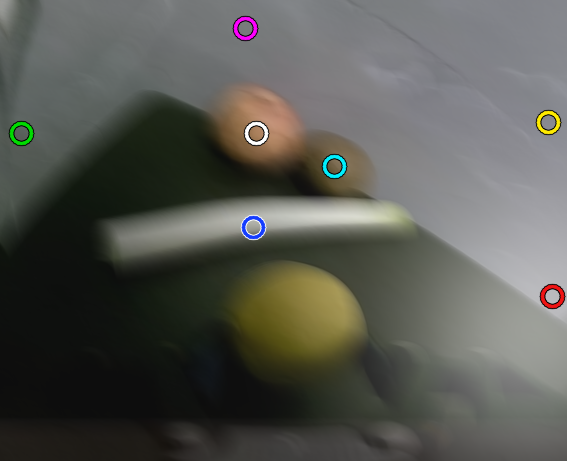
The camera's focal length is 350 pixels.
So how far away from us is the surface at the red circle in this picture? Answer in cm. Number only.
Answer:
36.7
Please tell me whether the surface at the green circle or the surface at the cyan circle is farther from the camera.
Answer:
surface at the green circle
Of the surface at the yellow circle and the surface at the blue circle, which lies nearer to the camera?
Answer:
surface at the blue circle
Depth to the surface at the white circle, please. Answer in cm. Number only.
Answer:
23.3
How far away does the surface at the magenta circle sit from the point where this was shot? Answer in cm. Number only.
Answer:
24.0
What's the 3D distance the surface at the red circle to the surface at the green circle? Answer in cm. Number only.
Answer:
72.1
